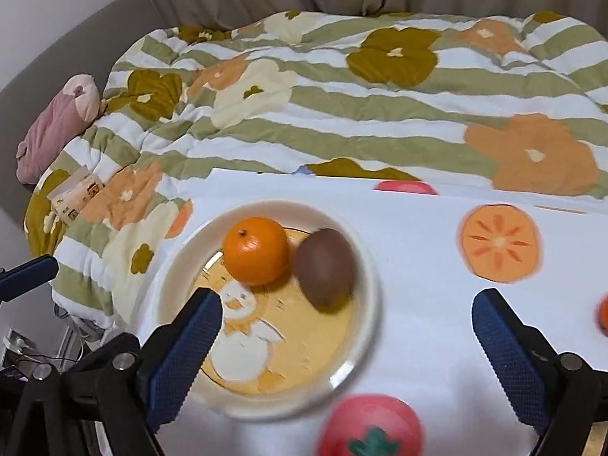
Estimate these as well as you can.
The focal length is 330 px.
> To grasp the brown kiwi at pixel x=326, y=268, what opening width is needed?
It's about 5.0 centimetres across.
